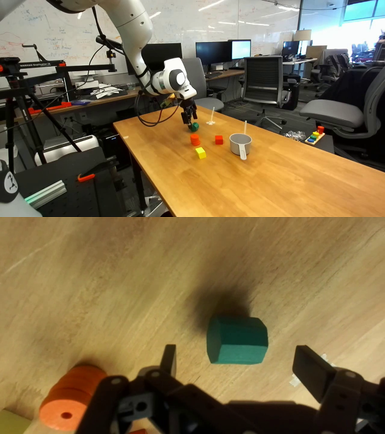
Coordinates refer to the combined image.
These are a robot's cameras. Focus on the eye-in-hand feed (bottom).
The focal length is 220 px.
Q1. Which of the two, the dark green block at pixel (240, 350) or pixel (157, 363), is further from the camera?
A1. Pixel (157, 363)

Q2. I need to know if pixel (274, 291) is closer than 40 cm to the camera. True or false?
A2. True

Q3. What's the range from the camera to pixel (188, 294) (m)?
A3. 0.174 m

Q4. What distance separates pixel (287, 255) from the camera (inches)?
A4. 6.7 in

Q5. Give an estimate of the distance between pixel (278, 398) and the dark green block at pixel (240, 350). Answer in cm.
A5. 13.4 cm

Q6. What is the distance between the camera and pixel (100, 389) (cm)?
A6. 10.1 cm

